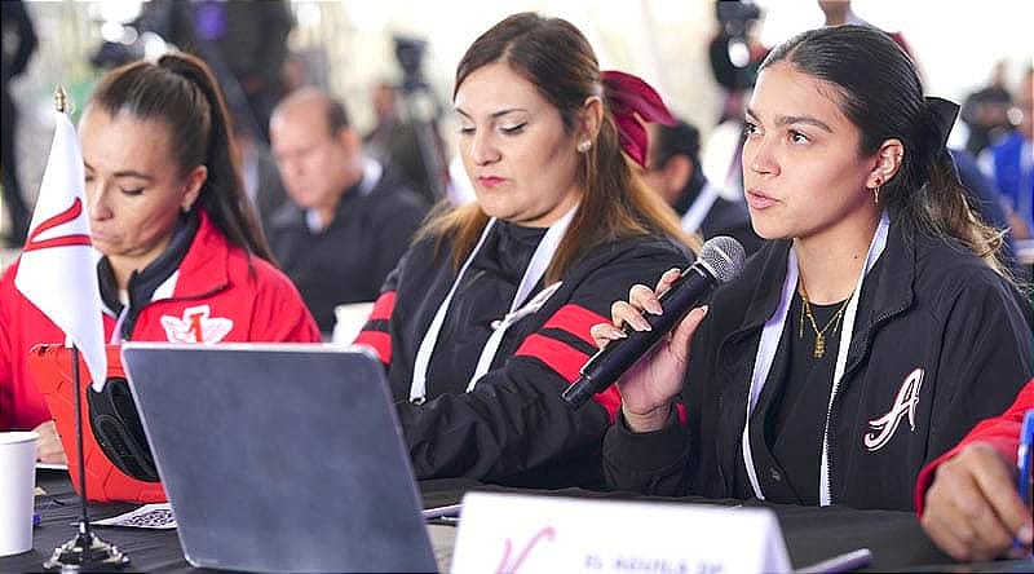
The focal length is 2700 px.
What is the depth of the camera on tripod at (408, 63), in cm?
1206.3
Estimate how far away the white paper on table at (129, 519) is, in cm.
317.8
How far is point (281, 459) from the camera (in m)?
2.425
